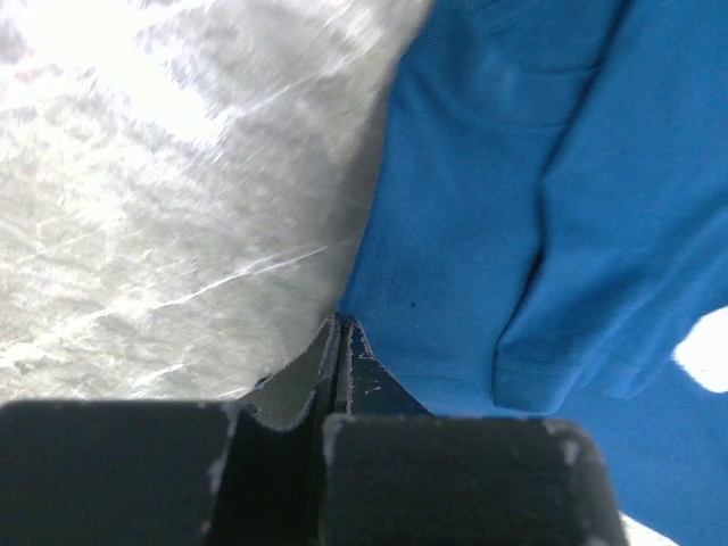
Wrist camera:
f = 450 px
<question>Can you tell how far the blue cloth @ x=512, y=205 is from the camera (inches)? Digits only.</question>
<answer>8.3</answer>
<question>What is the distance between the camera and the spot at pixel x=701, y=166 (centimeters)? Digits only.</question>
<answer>21.7</answer>
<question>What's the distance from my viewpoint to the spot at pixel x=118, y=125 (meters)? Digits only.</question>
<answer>0.164</answer>
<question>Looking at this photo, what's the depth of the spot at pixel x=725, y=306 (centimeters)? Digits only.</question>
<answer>27.4</answer>
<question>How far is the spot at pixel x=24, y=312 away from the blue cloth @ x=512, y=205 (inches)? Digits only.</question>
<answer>9.0</answer>
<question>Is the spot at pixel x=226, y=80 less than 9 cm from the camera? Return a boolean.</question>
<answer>False</answer>
